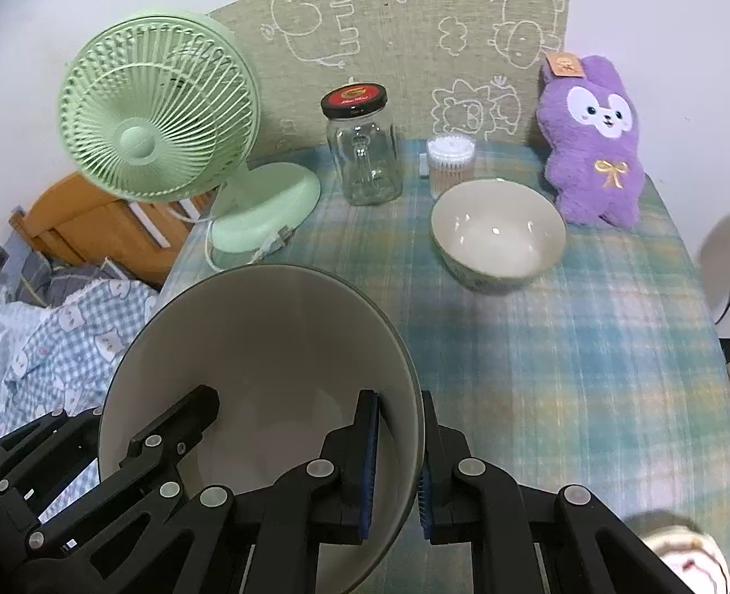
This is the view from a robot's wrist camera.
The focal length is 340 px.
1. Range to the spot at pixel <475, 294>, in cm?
31.9 cm.
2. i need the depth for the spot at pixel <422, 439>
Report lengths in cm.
8.3 cm.
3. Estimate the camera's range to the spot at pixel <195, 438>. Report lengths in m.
0.119 m.
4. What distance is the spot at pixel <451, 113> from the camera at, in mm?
417 mm.
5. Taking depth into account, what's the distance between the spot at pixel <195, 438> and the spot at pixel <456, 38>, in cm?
46.3 cm.
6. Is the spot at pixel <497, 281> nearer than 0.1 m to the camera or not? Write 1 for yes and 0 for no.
0
